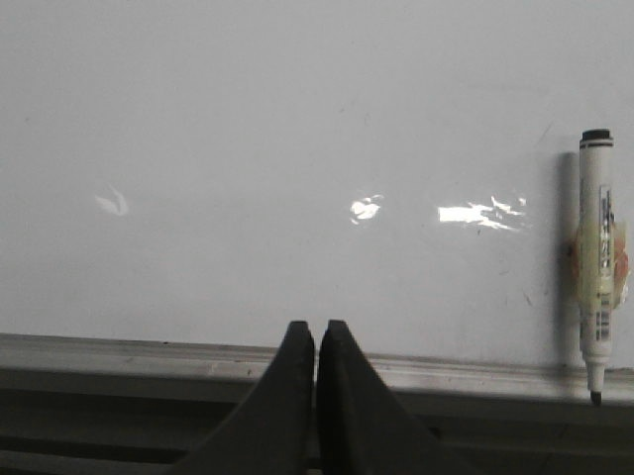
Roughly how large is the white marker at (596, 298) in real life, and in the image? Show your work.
Actual size ≈ 14.8 cm
Endpoints: (596, 130), (596, 405)
Apparent size = 405 − 130 = 275 px
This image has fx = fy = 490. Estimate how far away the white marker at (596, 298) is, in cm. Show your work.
Distance = focal length × actual size / apparent size = 490 × 14.8 / 275 = 26.4 cm
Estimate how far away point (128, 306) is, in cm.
28.5
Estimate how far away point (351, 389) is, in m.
0.083
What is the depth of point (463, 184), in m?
0.274
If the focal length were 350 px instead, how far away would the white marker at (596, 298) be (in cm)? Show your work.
Distance = focal length × actual size / apparent size = 350 × 14.8 / 275 = 18.8 cm
